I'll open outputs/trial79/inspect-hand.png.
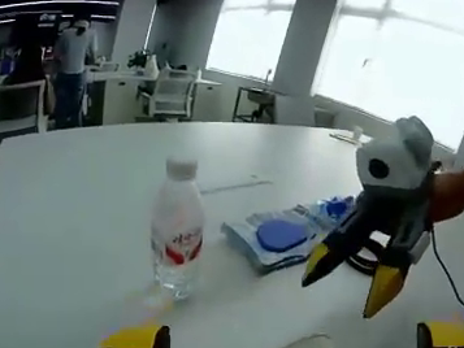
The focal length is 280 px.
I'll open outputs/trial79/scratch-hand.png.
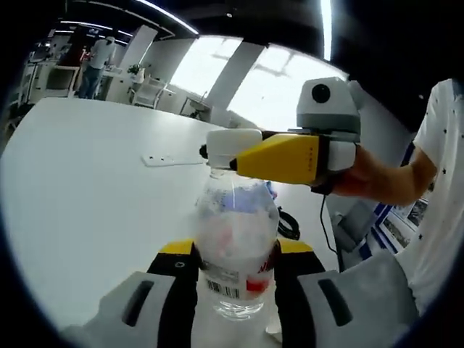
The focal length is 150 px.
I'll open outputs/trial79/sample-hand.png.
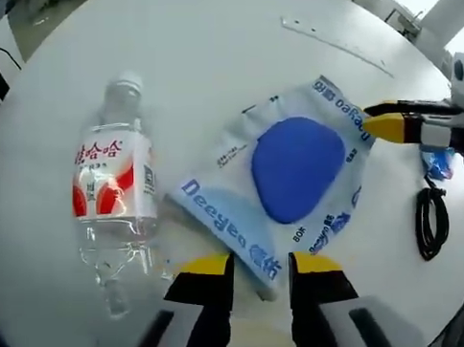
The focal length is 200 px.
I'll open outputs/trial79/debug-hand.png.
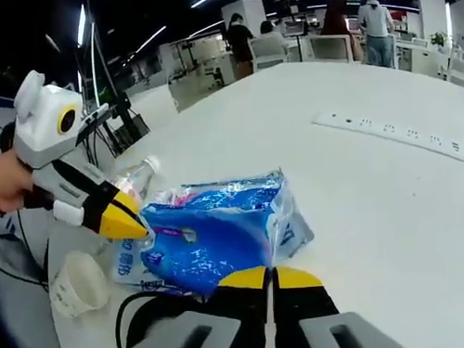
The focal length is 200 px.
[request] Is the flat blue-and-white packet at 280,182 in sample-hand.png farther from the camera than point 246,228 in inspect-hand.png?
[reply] No
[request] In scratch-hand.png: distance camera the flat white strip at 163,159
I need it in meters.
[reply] ~0.387 m
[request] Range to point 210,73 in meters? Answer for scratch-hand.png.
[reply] ~3.027 m
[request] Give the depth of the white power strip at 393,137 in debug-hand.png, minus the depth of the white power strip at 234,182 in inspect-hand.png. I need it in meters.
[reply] -0.460 m
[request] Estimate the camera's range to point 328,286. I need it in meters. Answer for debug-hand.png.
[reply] ~0.116 m
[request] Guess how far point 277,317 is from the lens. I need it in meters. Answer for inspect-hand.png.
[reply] ~0.304 m
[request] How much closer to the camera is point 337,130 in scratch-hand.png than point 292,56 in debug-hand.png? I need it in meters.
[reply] 2.815 m
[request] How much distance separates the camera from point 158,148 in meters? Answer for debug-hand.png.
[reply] ~0.426 m
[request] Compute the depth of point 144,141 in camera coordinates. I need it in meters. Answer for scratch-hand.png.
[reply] ~0.412 m
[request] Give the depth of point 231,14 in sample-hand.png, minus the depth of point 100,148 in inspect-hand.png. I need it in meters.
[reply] -0.504 m
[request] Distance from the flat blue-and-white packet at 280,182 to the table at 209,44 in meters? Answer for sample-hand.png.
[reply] ~0.189 m
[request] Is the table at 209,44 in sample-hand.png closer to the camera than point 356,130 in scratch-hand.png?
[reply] No
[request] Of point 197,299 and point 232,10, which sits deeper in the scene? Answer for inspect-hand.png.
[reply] Point 232,10
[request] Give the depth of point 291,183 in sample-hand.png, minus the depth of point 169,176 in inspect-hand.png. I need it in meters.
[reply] -0.112 m
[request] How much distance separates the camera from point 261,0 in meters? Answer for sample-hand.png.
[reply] ~0.298 m
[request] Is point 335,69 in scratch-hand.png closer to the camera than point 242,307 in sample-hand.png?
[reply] No
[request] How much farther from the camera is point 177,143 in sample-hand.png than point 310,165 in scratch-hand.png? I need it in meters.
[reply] 0.084 m
